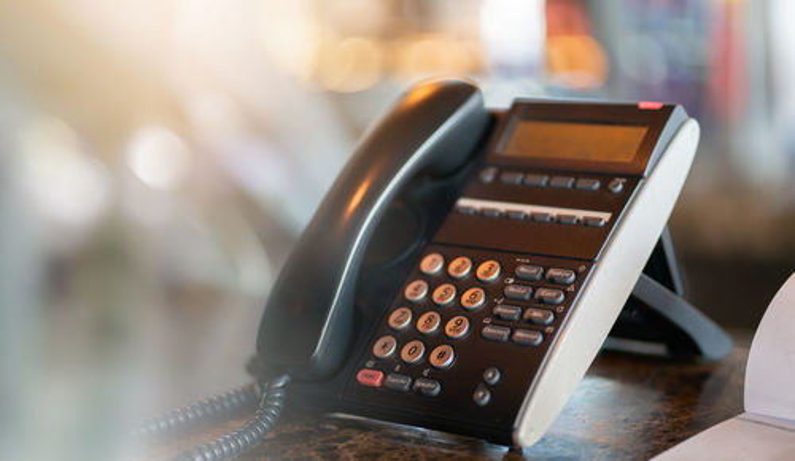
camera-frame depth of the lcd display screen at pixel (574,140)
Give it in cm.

83.1 cm

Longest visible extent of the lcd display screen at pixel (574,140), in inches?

3.0 in

